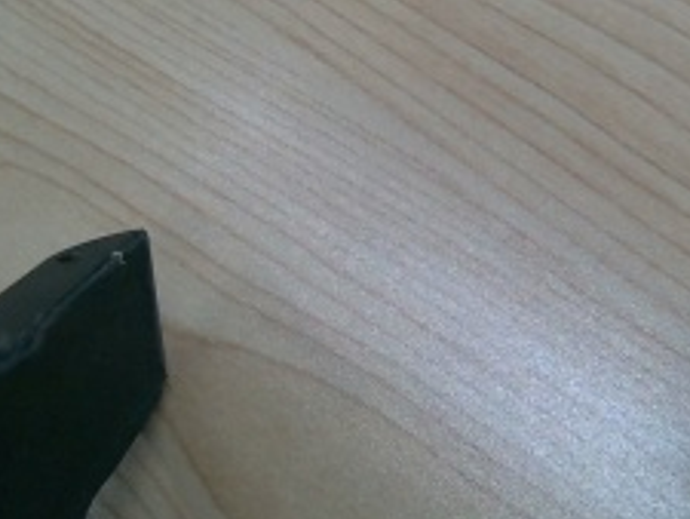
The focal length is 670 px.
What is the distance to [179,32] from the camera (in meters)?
0.127

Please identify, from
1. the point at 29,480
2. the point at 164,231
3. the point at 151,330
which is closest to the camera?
the point at 29,480

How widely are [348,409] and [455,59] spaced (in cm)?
6.5

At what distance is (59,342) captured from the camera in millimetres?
69

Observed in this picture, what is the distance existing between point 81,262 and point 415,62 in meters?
0.069

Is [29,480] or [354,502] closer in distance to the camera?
[29,480]

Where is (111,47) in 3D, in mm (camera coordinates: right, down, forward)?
(-43, -40, 127)

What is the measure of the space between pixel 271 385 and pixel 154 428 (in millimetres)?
17

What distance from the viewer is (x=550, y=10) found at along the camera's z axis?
12.1 centimetres

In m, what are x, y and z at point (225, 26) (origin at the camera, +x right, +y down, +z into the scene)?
(-0.022, -0.044, 0.126)

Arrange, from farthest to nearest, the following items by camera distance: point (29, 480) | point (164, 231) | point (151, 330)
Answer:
point (164, 231)
point (151, 330)
point (29, 480)

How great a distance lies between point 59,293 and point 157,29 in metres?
0.074

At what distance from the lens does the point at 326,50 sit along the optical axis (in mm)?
122

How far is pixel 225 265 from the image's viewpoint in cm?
10.7

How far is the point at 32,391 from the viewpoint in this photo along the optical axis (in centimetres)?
6.5

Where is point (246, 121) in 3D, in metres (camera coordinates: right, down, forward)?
(-0.017, -0.024, 0.117)

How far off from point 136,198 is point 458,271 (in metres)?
0.054

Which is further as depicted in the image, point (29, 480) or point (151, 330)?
point (151, 330)

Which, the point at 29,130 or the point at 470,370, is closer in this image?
the point at 470,370

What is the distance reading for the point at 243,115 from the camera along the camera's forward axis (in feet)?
0.387

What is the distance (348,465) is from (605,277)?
0.047 m

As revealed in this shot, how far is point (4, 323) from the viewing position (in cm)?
6.7

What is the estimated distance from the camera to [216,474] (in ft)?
0.311
